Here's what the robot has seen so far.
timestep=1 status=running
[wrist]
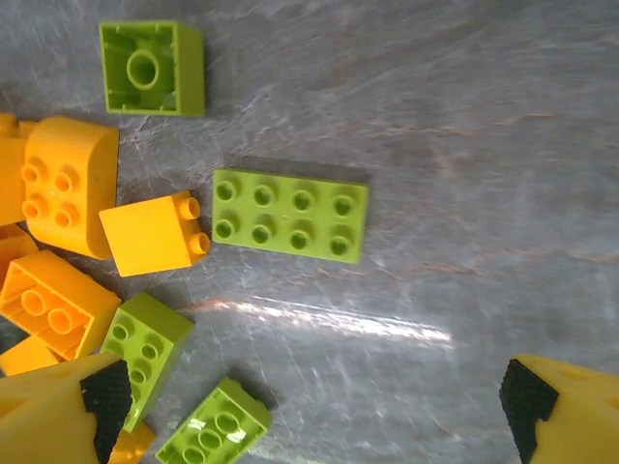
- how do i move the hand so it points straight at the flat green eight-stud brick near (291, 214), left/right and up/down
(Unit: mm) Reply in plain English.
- 9 mm to the left and 11 mm up in the gripper's own frame.
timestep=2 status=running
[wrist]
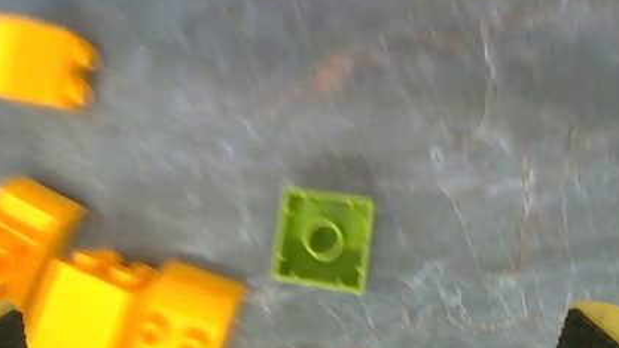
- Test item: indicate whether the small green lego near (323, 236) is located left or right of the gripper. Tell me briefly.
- Looks like right.
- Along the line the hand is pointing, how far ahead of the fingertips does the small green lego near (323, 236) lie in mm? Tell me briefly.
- Estimated 95 mm.
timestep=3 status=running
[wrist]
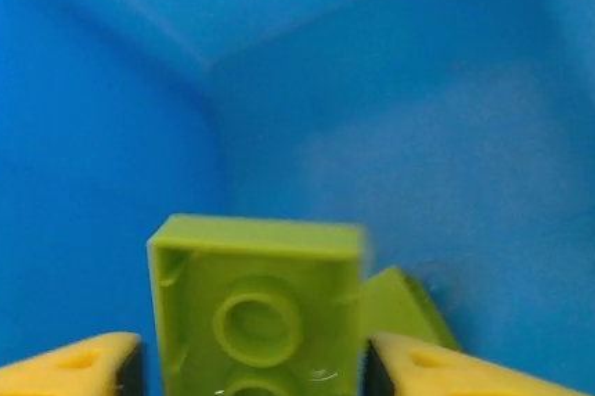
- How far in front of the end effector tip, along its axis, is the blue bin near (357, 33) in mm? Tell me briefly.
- 134 mm in the pointing direction.
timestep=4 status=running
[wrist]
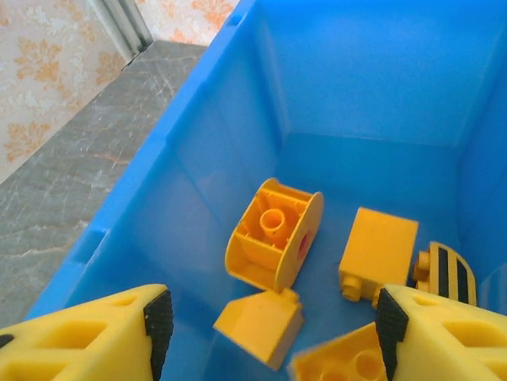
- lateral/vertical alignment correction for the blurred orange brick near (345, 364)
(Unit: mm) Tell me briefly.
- Approximately 31 mm to the right and 63 mm down.
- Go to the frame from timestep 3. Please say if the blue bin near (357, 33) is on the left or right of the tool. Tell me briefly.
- Right, judging by the image.
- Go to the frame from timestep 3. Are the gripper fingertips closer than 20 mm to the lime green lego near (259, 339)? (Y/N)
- Y
